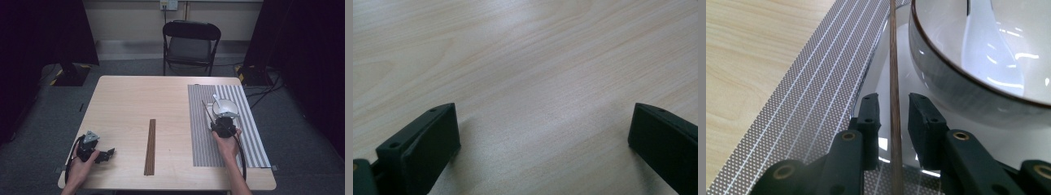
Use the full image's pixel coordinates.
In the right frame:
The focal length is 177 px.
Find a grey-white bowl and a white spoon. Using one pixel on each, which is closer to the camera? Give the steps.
Grey-white bowl: pixel (950, 76), depth: about 7.5 cm
White spoon: pixel (990, 44), depth: about 11.9 cm
Compare the depths: 7.5 < 11.9
Closer to the camera: grey-white bowl
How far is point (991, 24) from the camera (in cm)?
11.8
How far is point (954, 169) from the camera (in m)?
0.06
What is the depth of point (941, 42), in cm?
12.5
